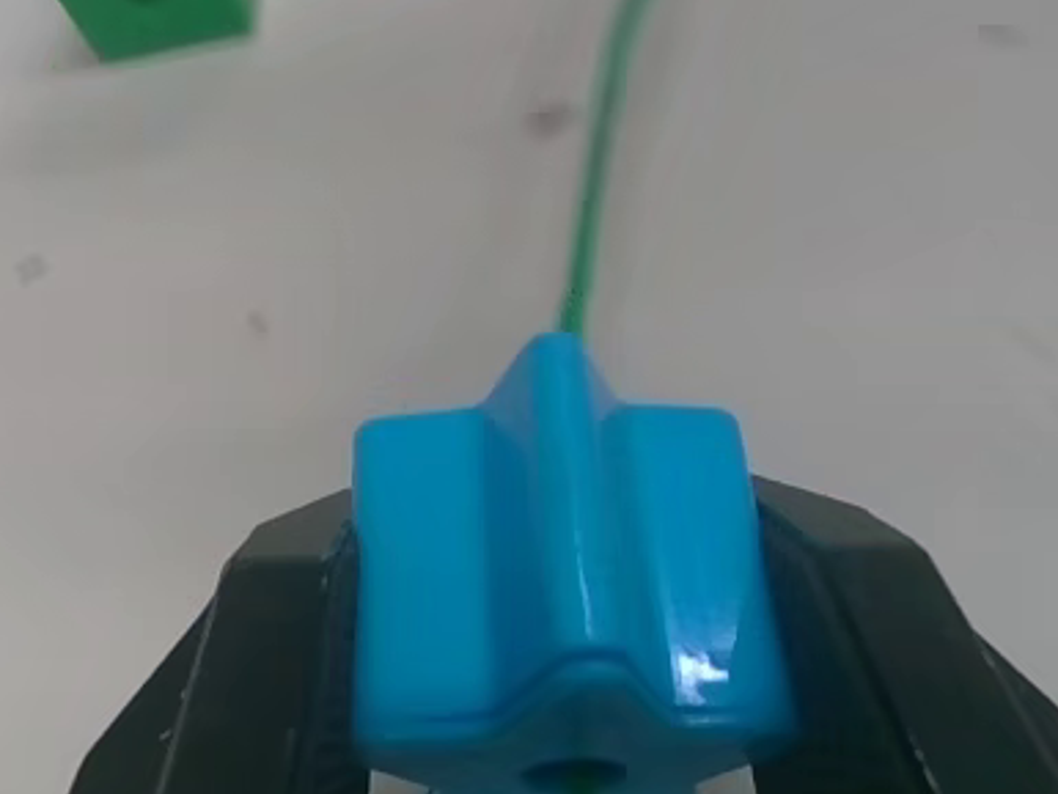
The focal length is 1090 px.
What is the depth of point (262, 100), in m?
0.175
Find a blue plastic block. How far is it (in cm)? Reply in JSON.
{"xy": [564, 586], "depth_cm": 7.2}
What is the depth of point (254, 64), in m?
0.180
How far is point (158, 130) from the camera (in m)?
0.177
